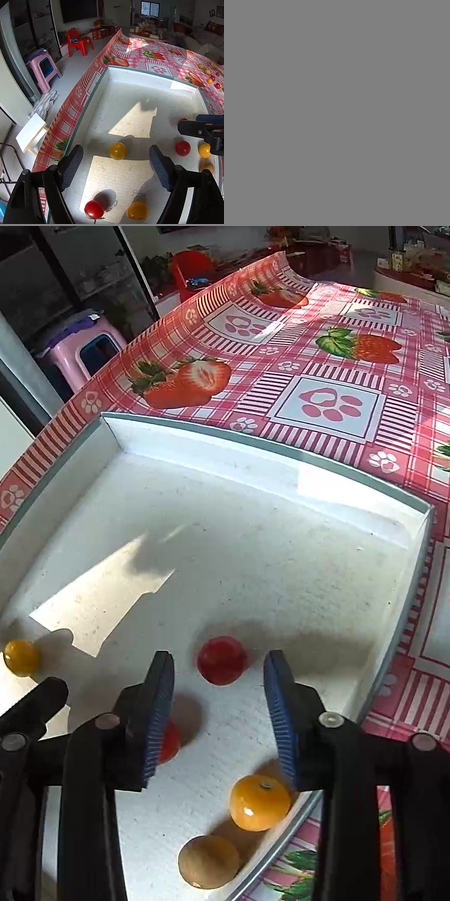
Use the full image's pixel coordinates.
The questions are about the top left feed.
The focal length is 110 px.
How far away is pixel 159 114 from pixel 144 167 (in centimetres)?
9.2

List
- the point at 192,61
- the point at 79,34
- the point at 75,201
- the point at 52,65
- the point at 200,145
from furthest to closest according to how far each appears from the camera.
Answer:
the point at 79,34
the point at 52,65
the point at 192,61
the point at 200,145
the point at 75,201

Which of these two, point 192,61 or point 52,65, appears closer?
point 192,61

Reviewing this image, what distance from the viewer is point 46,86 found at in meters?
1.065

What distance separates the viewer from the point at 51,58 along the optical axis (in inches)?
40.71

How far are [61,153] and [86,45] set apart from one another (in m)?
1.984

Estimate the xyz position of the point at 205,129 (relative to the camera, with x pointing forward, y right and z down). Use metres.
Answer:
(0.077, 0.096, 0.017)

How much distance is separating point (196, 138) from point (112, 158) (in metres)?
0.145

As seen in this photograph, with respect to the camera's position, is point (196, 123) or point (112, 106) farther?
point (112, 106)

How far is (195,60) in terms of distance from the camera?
1.197 feet

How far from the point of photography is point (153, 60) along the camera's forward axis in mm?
311

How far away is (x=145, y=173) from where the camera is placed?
11.2 cm

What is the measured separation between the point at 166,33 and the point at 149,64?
13.852 ft

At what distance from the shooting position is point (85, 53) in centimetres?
164.1

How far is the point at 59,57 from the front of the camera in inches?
62.45

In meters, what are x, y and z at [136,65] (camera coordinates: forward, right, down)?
(0.284, 0.070, -0.139)

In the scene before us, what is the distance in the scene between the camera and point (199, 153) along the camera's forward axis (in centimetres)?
11.6
